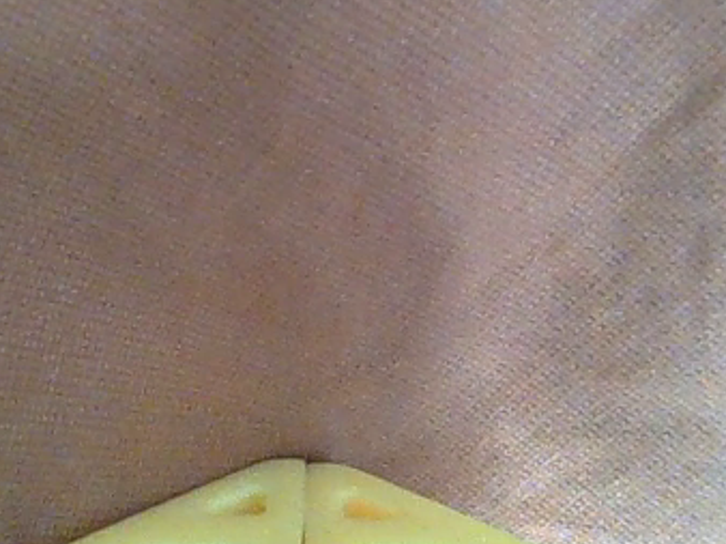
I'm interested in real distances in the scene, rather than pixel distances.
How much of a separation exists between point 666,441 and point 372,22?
6.4 cm

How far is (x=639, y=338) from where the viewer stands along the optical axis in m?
0.10

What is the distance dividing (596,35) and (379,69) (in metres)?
0.03

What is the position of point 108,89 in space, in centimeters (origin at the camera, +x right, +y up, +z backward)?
(-2.3, 1.7, -7.4)

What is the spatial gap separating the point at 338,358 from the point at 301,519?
0.02 meters

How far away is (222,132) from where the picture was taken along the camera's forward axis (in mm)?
79

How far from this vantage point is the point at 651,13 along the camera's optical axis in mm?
91

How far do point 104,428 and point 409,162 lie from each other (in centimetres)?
4.1

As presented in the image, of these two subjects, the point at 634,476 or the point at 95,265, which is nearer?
the point at 95,265

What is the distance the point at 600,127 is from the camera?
0.09 metres

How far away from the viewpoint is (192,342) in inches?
3.30

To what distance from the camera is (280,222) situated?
84mm

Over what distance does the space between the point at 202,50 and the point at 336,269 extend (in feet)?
0.09

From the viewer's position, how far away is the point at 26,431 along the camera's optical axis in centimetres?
8.1

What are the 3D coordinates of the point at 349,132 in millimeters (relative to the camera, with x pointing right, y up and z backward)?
(-1, 14, -84)

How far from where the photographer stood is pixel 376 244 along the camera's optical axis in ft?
0.29

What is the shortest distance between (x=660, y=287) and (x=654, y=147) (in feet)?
0.05

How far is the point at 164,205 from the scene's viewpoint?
0.08m

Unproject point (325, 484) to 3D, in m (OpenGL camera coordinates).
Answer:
(-0.004, -0.021, -0.086)
